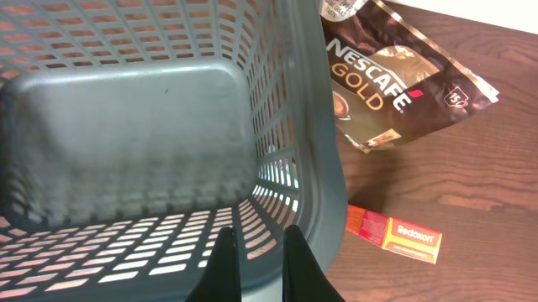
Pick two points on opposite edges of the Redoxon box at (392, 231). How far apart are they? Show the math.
Actual size ≈ 3.7 cm
Edges: (387, 249), (396, 219)
Size in pixels = √((396 - 387)² + (249 - 219)²) = 31 px
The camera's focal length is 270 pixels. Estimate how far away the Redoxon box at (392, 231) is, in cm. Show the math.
Depth = focal length × actual size / size in pixels = 270 × 3.7 / 31 = 32.2 cm
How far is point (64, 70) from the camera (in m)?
0.399
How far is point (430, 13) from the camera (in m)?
0.506
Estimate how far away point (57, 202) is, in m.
0.391
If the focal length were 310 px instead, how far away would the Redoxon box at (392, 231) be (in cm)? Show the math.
Depth = focal length × actual size / size in pixels = 310 × 3.7 / 31 = 37.0 cm
